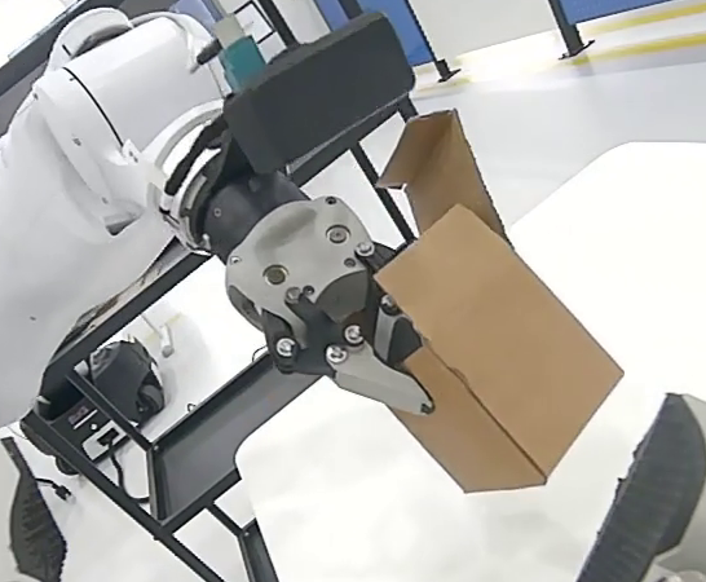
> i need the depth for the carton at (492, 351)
Approx. 28.9 cm
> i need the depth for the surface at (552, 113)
Approx. 274.1 cm
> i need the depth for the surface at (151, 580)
Approx. 159.3 cm
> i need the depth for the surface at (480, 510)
Approx. 42.8 cm
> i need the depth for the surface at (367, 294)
Approx. 32.4 cm
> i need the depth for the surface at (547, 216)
Approx. 71.5 cm
